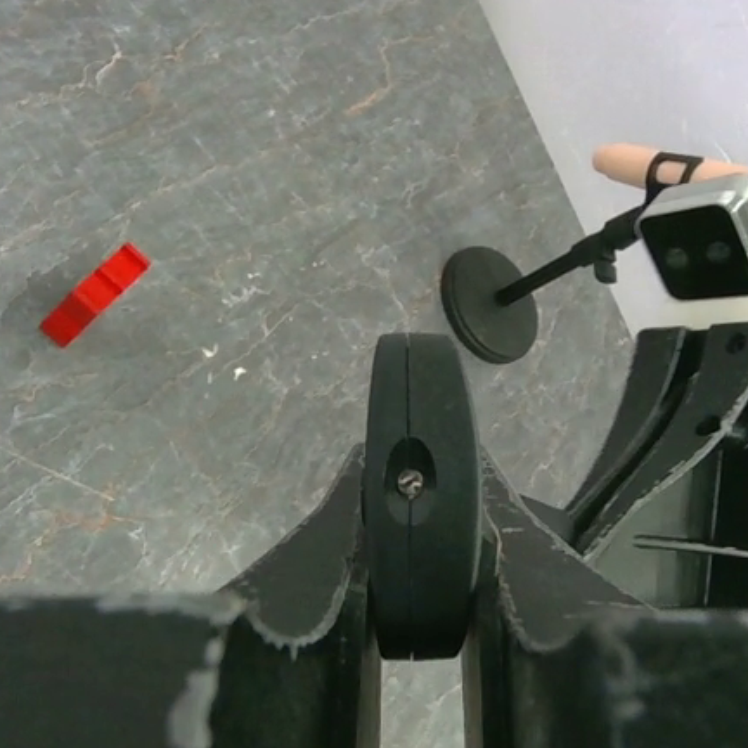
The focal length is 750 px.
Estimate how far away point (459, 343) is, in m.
0.672
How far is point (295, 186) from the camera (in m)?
0.600
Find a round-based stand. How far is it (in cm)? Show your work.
Location: (492, 328)
Endpoints: (462, 249), (514, 360)
Apparent size = √((514 − 462)² + (360 − 249)²) = 123 px
Actual size ≈ 11.4 cm
Depth = focal length × actual size ÷ apparent size = 750 × 11.4 ÷ 123 = 69.5 cm
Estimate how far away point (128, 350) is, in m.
0.468
